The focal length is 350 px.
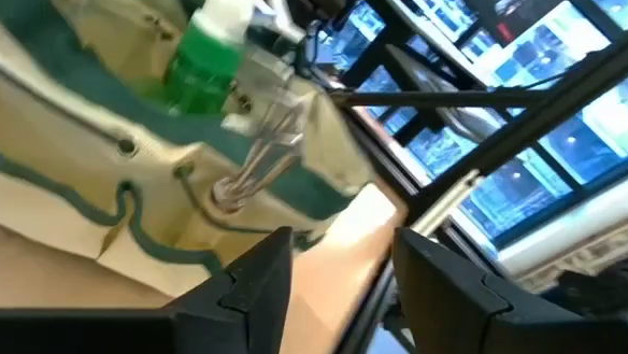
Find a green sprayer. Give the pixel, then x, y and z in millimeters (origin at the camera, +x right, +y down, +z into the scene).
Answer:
(212,59), at (-48, -55, 163)

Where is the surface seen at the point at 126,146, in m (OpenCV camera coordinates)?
(-0.074, -0.012, 0.136)

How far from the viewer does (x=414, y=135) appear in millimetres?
1521

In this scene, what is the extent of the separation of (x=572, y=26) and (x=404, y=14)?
217.8cm

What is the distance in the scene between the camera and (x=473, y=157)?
48.6cm

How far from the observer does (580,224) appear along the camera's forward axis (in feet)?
9.067

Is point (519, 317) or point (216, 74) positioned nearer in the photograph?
point (519, 317)

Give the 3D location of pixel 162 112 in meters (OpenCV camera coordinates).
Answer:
(-0.064, -0.027, 0.146)

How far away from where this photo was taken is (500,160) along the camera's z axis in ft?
1.523

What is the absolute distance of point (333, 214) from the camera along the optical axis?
0.164 m

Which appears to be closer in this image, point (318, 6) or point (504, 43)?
point (318, 6)

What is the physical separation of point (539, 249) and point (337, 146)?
3392 millimetres

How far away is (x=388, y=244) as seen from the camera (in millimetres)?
441

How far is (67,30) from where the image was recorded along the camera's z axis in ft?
0.470

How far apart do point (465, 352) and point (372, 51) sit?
3.557ft

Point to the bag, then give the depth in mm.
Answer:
[81, 188], 144 mm

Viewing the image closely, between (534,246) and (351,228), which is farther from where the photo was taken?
(534,246)

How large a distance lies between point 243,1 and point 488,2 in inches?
48.47

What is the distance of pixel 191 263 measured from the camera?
154 millimetres
